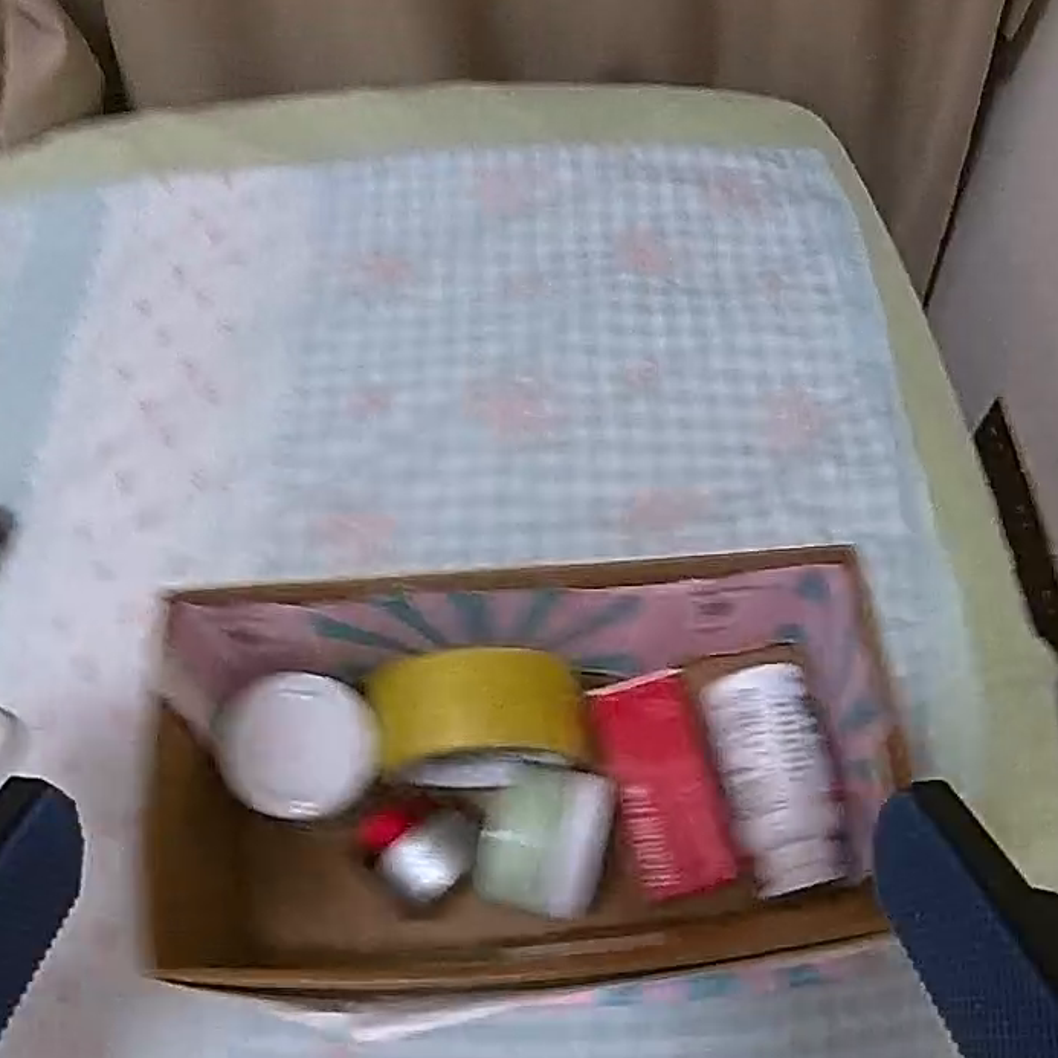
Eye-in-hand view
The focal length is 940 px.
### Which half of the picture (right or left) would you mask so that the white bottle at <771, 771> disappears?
Right

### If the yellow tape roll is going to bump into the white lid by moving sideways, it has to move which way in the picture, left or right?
Left

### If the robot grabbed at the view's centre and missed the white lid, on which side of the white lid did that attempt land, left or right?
Right

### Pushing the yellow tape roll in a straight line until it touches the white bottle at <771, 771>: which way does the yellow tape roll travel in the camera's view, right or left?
Right

